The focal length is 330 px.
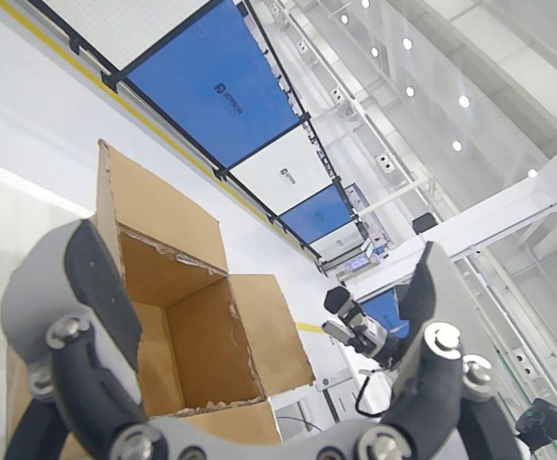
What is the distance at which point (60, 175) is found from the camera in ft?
4.668

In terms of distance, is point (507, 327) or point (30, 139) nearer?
point (30, 139)

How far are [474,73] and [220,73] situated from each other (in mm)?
4773

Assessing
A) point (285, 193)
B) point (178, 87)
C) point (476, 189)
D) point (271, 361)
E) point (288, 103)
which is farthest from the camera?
point (476, 189)

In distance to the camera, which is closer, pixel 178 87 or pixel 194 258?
pixel 194 258

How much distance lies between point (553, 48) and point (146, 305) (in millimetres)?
6176

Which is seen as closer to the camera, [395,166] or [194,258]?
[194,258]

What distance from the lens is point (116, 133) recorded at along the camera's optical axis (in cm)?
205.6

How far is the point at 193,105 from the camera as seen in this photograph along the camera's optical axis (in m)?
2.710

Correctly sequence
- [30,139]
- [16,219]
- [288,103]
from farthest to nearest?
[288,103] → [30,139] → [16,219]

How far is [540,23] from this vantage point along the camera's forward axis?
4430mm

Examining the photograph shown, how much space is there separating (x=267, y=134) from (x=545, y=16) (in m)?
4.277

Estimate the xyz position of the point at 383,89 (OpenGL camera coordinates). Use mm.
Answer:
(2249, 2997, -7145)

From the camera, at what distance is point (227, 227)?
3.063m

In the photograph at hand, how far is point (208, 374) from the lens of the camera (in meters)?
0.580

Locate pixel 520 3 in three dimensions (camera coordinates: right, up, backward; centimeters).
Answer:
(337.1, 315.3, -448.7)

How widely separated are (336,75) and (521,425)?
6758mm

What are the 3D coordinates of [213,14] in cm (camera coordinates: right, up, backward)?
(-44.1, 146.2, -218.4)

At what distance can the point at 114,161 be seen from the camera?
447 mm

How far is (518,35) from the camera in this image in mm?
4764

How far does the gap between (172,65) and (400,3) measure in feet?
18.020

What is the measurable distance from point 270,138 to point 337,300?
9.694 ft

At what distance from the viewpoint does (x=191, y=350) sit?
60.8cm
